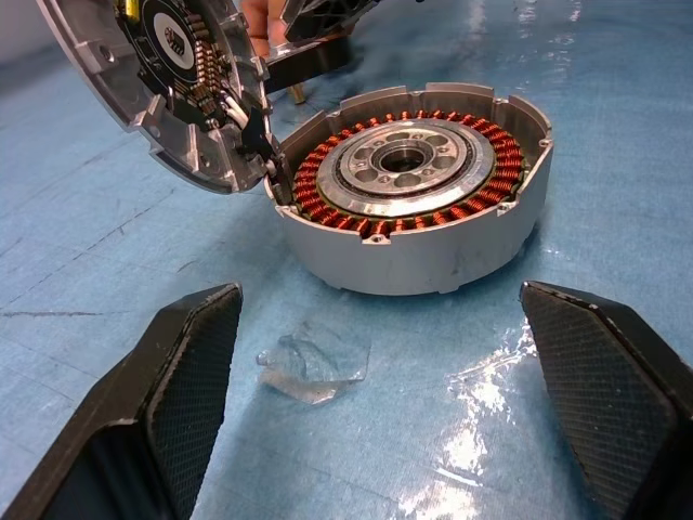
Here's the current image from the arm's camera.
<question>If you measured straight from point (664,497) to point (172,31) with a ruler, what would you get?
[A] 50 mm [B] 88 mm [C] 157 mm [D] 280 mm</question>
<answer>[C] 157 mm</answer>
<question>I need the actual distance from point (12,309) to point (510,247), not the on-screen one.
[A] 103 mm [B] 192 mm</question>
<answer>[B] 192 mm</answer>
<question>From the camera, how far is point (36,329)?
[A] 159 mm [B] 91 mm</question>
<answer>[A] 159 mm</answer>
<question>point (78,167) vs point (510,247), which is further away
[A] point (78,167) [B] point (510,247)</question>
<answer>[A] point (78,167)</answer>
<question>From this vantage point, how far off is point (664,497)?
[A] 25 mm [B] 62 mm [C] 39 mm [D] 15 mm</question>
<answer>[B] 62 mm</answer>
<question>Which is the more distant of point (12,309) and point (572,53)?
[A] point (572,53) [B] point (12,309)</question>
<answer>[A] point (572,53)</answer>
